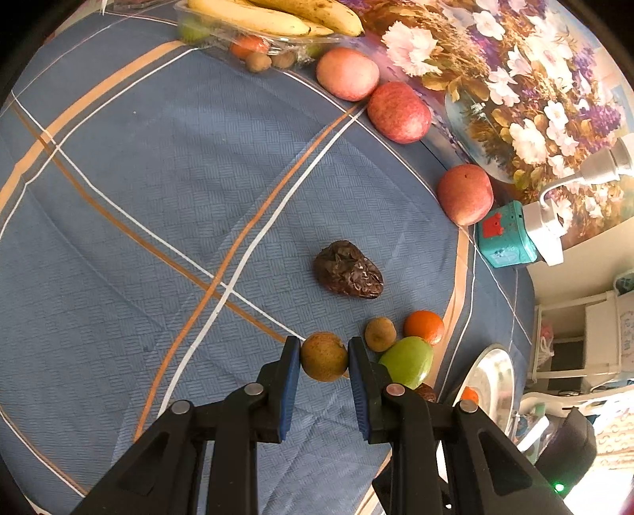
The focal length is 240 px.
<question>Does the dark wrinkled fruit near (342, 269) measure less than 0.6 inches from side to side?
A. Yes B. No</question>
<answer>B. No</answer>
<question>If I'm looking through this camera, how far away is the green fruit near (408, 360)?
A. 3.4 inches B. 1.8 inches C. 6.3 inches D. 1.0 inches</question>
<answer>C. 6.3 inches</answer>
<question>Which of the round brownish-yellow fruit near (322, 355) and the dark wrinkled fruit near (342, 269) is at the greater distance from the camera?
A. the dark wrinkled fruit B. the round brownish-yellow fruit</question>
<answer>A. the dark wrinkled fruit</answer>
